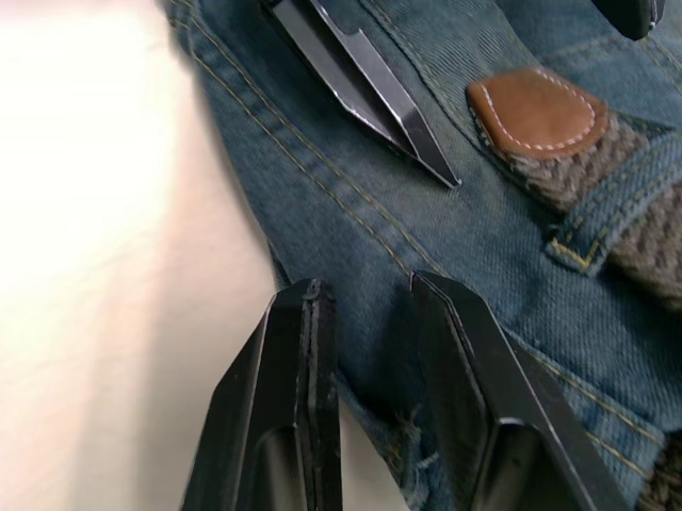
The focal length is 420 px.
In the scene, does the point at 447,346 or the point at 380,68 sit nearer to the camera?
the point at 447,346

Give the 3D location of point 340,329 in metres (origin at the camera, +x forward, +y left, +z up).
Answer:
(0.103, 0.001, -0.019)

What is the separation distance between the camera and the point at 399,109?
0.392 ft

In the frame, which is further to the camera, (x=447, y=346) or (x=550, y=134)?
(x=550, y=134)

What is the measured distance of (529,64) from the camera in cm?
14.6

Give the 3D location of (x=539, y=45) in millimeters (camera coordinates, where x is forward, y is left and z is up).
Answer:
(150, -72, 76)

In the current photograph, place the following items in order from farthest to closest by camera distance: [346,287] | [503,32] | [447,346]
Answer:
[503,32], [346,287], [447,346]

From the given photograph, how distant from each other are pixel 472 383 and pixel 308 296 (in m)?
0.035

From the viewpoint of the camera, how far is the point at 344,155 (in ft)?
0.408

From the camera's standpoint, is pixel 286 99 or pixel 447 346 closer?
pixel 447 346

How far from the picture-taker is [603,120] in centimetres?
12.3

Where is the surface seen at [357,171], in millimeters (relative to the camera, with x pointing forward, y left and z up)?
(122, -4, 24)

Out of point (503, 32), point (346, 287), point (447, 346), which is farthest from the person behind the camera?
point (503, 32)

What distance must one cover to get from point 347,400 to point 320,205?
0.174ft

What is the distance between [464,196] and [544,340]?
45 mm

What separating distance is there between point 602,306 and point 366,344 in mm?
58

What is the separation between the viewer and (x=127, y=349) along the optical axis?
0.397ft

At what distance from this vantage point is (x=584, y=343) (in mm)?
96

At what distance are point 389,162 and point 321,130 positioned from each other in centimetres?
2.3

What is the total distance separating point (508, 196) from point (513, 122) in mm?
24

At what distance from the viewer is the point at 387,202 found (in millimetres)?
119

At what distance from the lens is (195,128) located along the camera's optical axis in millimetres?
150

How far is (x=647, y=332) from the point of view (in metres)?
0.096
